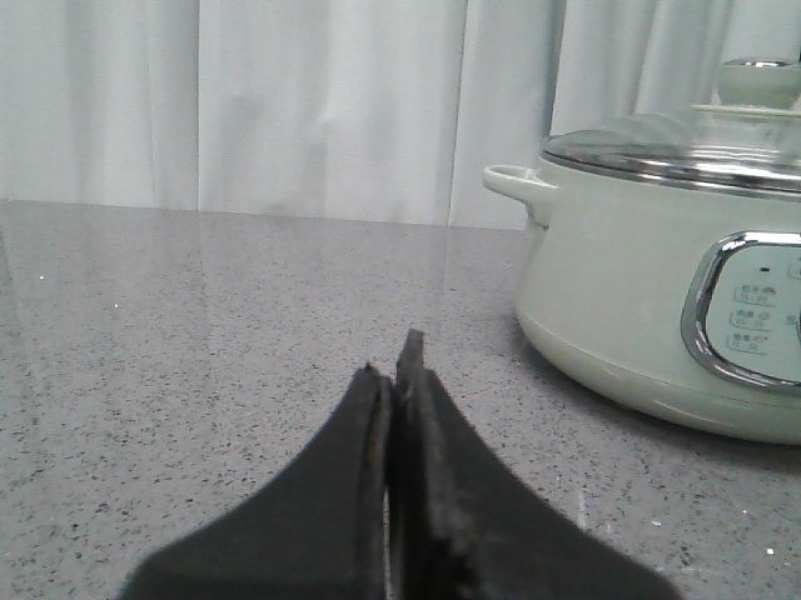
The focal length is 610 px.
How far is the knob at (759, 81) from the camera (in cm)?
33.3
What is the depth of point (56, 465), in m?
0.28
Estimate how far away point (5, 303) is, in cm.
45.7
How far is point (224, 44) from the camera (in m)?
0.71
